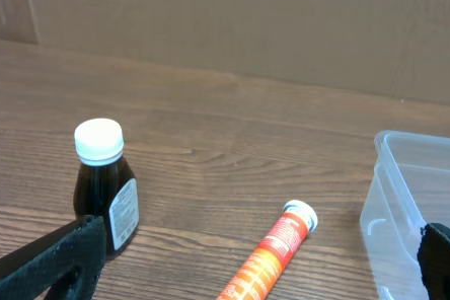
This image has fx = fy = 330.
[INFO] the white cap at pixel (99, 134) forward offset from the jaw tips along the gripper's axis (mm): 118
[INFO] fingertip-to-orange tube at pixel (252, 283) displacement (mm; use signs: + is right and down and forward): [-6, +130, +83]
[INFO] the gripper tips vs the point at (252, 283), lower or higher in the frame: higher
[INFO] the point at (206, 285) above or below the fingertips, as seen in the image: below
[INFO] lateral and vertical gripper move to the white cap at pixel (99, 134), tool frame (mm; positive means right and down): [-106, +32]
